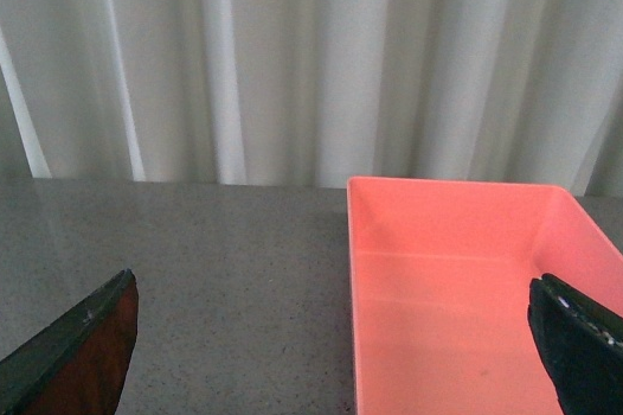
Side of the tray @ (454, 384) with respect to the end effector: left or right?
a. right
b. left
a
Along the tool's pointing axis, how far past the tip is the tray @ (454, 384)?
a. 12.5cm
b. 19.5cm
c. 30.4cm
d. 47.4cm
b
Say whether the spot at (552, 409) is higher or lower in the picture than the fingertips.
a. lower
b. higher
a
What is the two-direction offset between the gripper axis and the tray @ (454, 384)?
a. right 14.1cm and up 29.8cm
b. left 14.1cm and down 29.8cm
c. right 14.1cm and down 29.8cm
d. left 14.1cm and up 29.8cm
c
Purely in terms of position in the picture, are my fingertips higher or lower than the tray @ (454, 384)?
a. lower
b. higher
b
